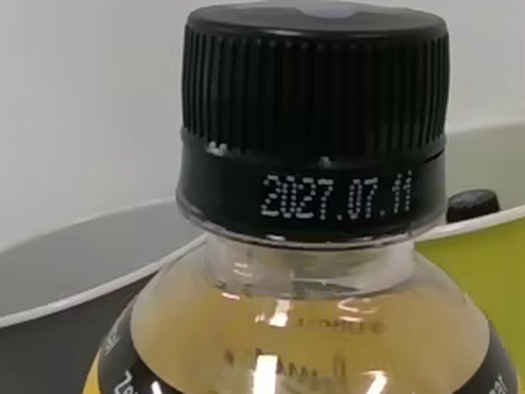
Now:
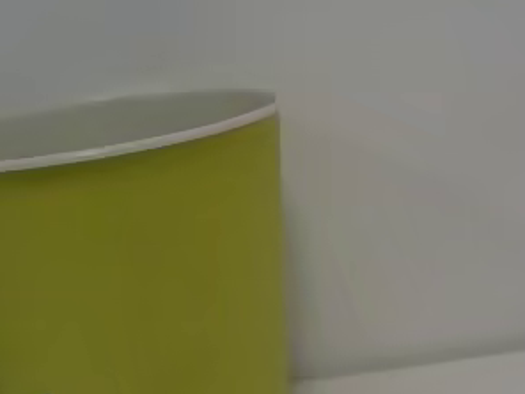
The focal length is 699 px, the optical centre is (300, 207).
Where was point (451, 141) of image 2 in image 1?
out of view
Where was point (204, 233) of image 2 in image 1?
out of view
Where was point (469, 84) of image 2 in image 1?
out of view
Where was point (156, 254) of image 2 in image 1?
out of view
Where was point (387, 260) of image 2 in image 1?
out of view
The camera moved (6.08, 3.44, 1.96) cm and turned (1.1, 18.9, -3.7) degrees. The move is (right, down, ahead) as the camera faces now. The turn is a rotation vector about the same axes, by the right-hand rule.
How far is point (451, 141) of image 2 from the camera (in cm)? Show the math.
In image 1: out of view, so can't triangulate
Depth by eye: about 49.2 cm
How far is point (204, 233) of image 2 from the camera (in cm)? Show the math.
In image 1: out of view, so can't triangulate
Depth by eye: about 31.8 cm
